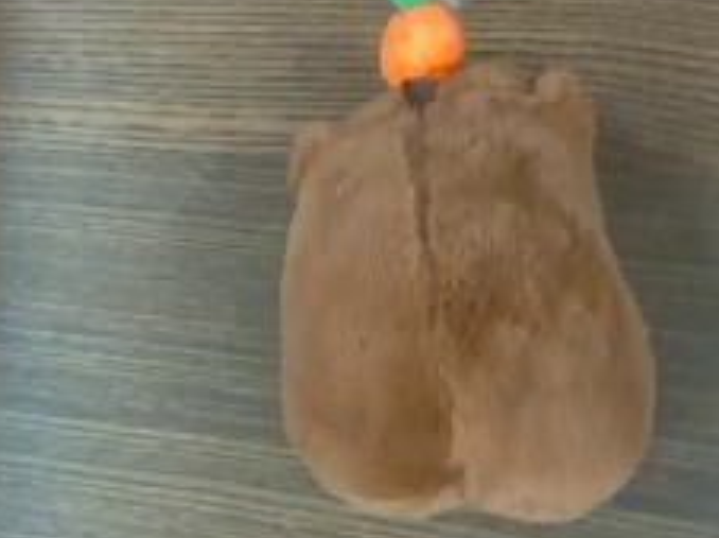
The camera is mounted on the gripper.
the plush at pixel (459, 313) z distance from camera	21 cm
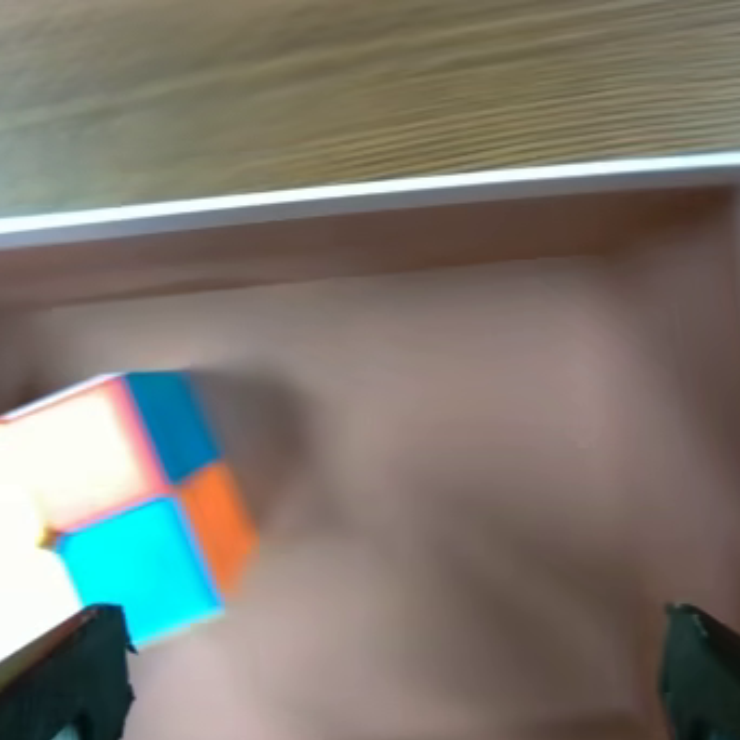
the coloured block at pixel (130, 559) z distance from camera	13 cm
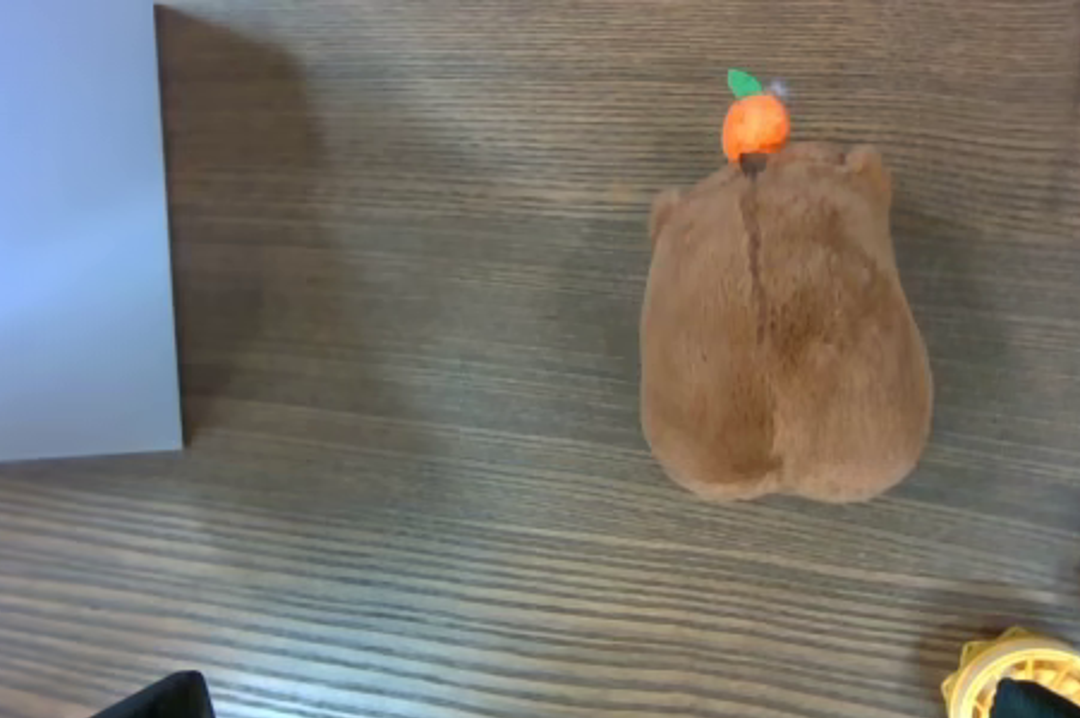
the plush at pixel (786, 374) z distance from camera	20 cm
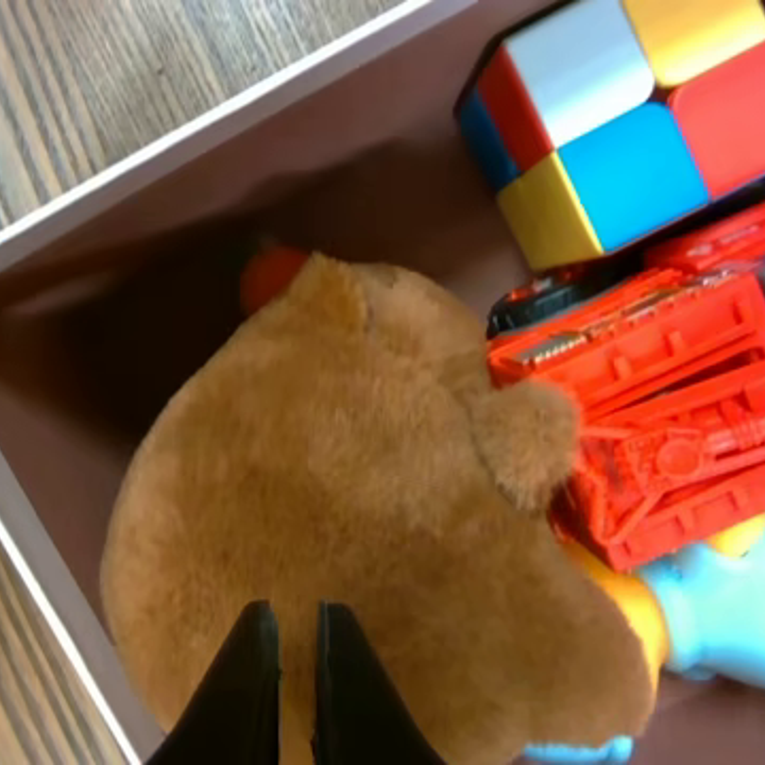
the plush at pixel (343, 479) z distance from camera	12 cm
